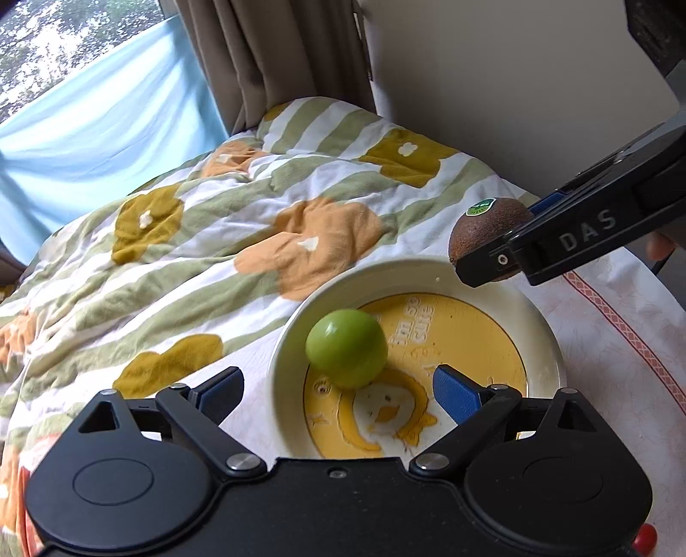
The estimated depth of the yellow duck plate located at column 553, row 343 from the camera is 183 mm.
Of the green plum located at column 346, row 348 and the bed located at column 215, row 240, the one sitting further away is the bed.
Pixel column 583, row 215 lies at roughly 72 mm from the camera.
Pixel column 243, row 307 lies at roughly 529 mm from the camera.
For pixel column 103, row 198 versus pixel column 104, row 338, closer to the camera is pixel column 104, row 338.
